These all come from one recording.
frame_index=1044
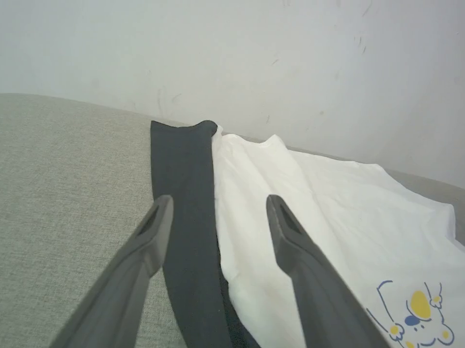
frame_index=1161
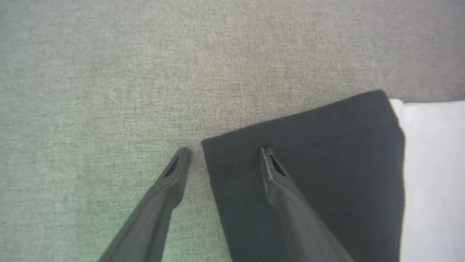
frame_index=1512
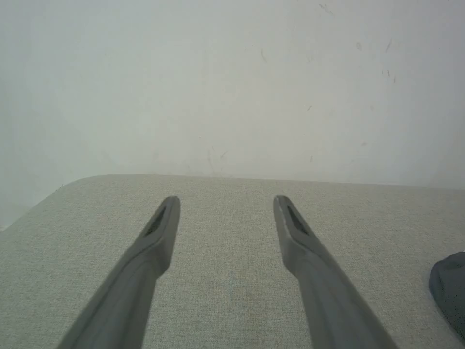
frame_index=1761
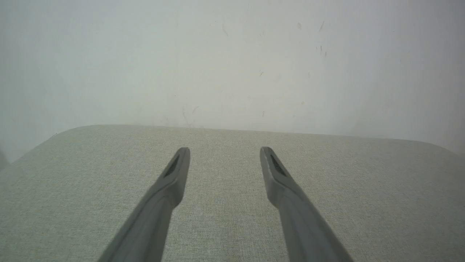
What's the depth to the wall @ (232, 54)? Approx. 20.0 inches.
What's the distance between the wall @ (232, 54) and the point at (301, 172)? Approx. 14.6 inches.
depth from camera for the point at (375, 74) Approx. 21.5 inches.
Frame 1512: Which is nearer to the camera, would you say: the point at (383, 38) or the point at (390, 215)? The point at (390, 215).
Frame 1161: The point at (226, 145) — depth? Approx. 4.1 inches.
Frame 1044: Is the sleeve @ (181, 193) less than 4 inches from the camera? No.
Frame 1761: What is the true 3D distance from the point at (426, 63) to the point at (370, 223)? Approx. 24.9 inches.
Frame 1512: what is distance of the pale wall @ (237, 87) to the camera Approx. 21.3 inches.
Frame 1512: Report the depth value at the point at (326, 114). Approx. 22.0 inches.
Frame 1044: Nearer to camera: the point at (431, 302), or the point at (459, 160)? The point at (431, 302).
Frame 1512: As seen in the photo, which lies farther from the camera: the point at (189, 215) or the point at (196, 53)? The point at (196, 53).
